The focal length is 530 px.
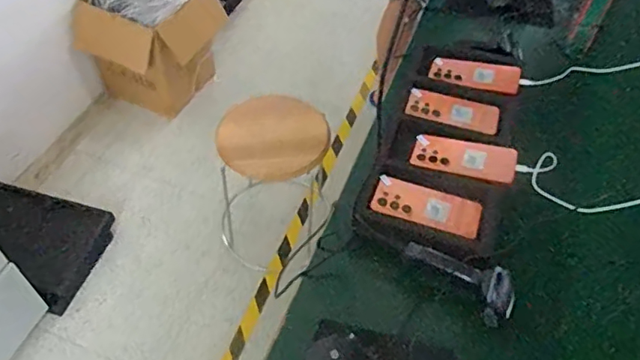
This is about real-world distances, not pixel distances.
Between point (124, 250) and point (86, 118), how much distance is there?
522 mm

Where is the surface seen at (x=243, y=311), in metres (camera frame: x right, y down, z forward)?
(-0.209, 0.361, 1.447)

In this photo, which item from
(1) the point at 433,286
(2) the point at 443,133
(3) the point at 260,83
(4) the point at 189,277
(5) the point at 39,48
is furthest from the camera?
(3) the point at 260,83

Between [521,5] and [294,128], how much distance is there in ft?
2.025

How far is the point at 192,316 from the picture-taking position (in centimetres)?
145.8

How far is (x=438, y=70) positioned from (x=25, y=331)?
118.7 cm

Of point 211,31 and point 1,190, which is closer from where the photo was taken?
point 1,190

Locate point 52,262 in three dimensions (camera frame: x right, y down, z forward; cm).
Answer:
(-73.9, 22.9, 146.0)

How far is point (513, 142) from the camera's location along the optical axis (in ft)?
2.970

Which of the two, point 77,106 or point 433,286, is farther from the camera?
point 77,106

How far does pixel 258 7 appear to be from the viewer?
2.211m

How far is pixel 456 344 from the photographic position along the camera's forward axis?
2.360 feet

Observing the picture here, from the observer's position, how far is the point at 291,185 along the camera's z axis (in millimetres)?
1698

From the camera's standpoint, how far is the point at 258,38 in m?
2.111

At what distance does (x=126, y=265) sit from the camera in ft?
5.110

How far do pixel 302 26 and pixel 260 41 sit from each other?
0.177 m

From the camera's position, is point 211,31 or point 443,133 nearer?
point 443,133

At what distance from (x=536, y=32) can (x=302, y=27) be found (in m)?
1.085

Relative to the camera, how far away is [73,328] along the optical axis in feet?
4.659

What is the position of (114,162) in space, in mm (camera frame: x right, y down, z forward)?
(-698, -60, 1789)

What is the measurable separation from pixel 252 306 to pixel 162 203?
1.650 feet

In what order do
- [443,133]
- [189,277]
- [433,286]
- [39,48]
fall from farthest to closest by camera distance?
1. [39,48]
2. [189,277]
3. [443,133]
4. [433,286]

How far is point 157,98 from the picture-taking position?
1.821 metres
